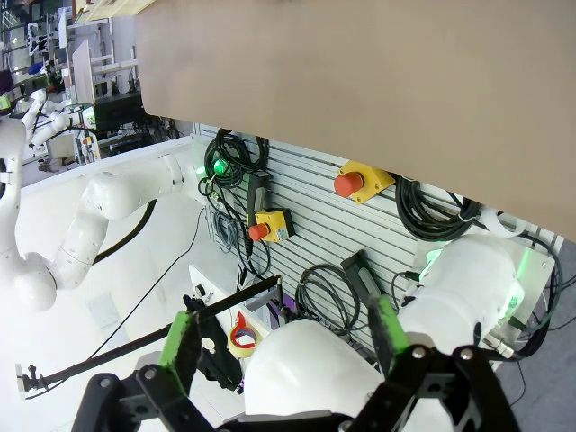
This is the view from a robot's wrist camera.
Input: Tell which is farther away: pixel (x=312, y=116) or pixel (x=180, y=179).
Output: Pixel (x=180, y=179).
Input: Determine whether pixel (x=84, y=67) or pixel (x=367, y=101) is closer to the camera.
Output: Pixel (x=367, y=101).
Input: Give me the range from the camera to pixel (x=481, y=333).
Output: 34.5 centimetres.
Input: Pixel (x=471, y=355) is less than 4 centimetres from camera, true? Yes or no?
Output: No.
Input: Can you tell how far pixel (x=183, y=244) is from the camera?
Output: 219.3 centimetres.
Input: dist pixel (x=367, y=101) to pixel (x=183, y=244)?
Output: 200.9 centimetres.
Input: Using depth, how far is pixel (x=84, y=67) from pixel (x=180, y=179)?
Output: 259.6 centimetres.
